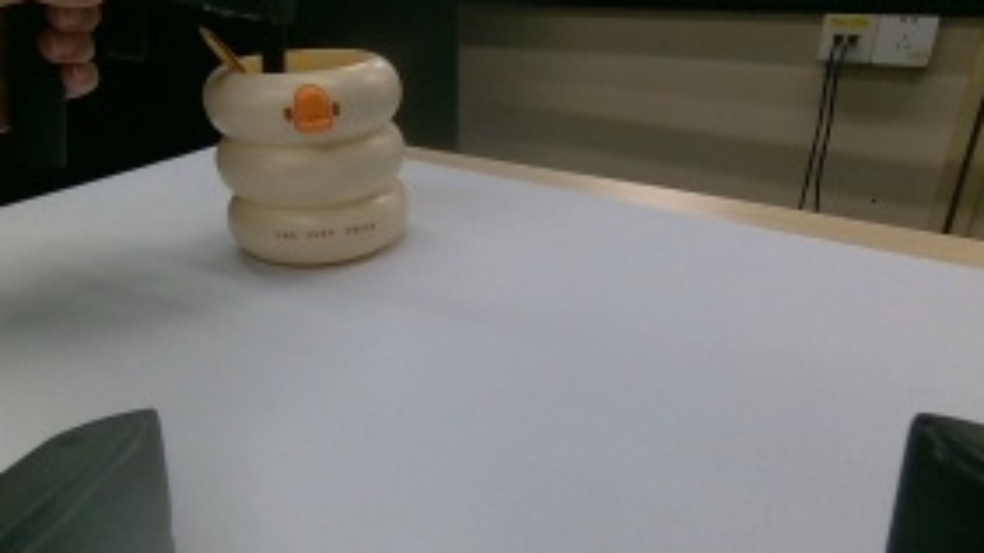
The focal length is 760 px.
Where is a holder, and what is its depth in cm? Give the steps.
Location: (309, 155)
Opposite edges: (219, 163), (404, 151)
Size in the image = sqrt((404 - 219)^2 + (163 - 151)^2) = 185 px
Actual size: about 9.7 cm
Depth = focal length * actual size / size in the image = 760 * 9.7 / 185 = 39.8 cm
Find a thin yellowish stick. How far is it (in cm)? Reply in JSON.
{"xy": [222, 50], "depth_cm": 36.3}
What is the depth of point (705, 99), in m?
1.471
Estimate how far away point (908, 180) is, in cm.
134.7
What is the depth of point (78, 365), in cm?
33.0
